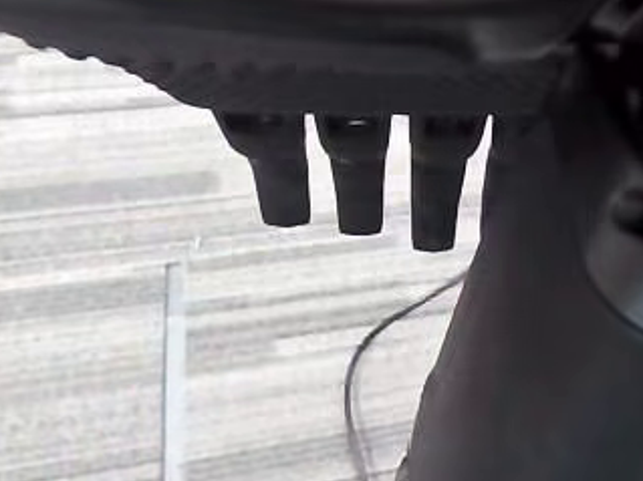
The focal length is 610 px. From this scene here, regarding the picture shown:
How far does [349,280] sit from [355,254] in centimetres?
3.5

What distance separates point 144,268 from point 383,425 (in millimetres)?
305

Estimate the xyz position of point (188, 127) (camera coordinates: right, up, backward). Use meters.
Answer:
(-0.159, 0.138, -0.804)

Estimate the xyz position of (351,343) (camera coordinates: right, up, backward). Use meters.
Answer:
(0.032, -0.107, -0.630)

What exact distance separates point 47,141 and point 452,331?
0.789 meters

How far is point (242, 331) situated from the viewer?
0.642 metres

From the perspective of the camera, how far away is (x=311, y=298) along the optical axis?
0.660m

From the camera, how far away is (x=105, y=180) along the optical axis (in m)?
0.759

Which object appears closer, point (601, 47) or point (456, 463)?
point (601, 47)

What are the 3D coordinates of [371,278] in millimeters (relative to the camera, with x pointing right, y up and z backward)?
(57, -42, -673)

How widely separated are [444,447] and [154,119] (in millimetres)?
776

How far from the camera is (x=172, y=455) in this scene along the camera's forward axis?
0.574 metres

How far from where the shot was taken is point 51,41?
0.067m

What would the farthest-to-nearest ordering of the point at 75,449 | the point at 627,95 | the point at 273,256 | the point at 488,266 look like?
the point at 273,256 > the point at 75,449 > the point at 488,266 > the point at 627,95

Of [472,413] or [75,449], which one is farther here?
[75,449]

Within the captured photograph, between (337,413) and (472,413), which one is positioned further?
(337,413)

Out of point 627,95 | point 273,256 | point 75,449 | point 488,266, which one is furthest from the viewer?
point 273,256

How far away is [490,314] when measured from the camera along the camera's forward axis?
0.077 meters

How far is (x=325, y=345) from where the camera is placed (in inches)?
24.76

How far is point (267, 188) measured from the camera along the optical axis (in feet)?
0.414

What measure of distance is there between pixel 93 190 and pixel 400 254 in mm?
356

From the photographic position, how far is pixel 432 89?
0.069 metres

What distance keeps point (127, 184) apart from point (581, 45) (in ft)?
2.419
